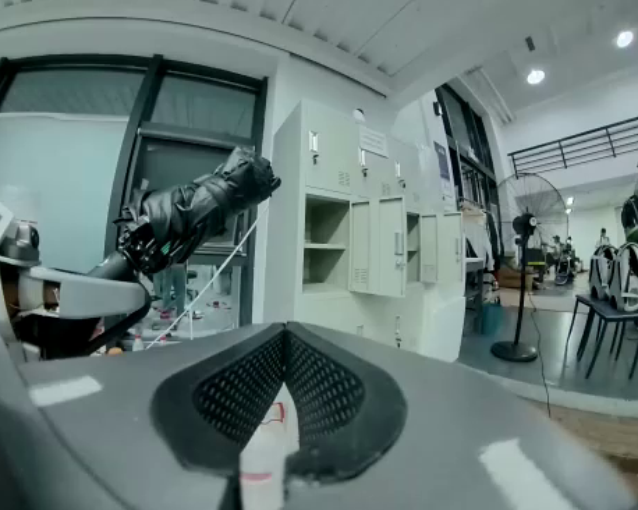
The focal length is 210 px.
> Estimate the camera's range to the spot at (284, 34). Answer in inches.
About 43 in from the camera.
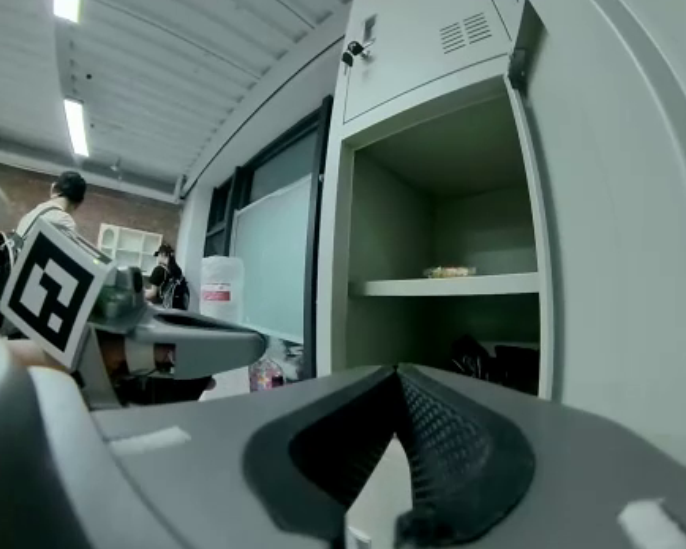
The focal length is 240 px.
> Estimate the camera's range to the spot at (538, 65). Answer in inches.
About 4 in from the camera.
